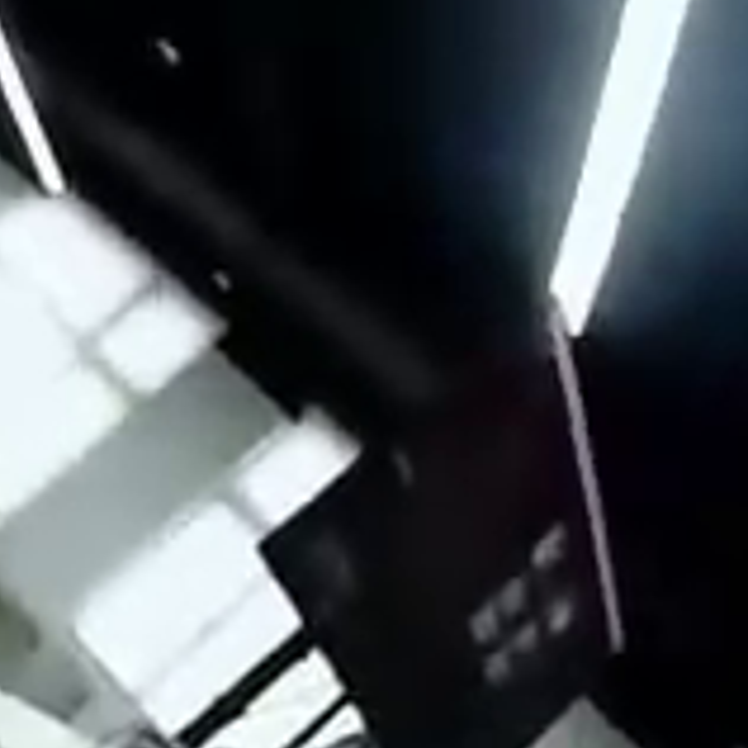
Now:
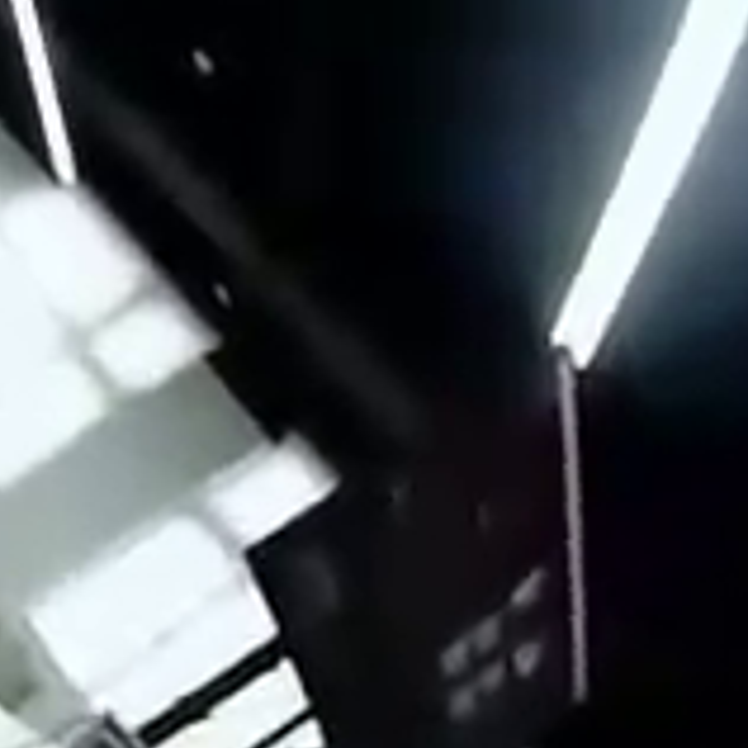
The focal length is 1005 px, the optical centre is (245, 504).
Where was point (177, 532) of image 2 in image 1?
[211, 521]
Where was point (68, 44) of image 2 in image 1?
[36, 55]
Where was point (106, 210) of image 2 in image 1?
[97, 213]
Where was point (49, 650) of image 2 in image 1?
[97, 657]
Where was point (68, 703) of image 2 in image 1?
[120, 707]
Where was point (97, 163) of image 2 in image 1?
[81, 167]
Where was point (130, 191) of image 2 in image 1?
[117, 191]
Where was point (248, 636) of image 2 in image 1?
[283, 624]
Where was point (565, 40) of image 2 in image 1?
out of view
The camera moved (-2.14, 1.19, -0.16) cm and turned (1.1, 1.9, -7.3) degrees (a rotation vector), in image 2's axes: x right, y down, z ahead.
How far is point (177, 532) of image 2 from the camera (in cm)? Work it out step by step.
Same point in image 1: (211, 521)
Lens distortion: small
With the camera's turn undone = (211, 521) rotated by (-1.1, -1.9, 7.3) degrees = (175, 534)
Parallax in x = 175 - 177 = -2 px, too small to triangulate
Depth: about 502.2 cm
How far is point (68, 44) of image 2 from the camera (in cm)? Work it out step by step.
Same point in image 1: (36, 55)
Lens distortion: too large to triangulate
Depth: about 454.1 cm
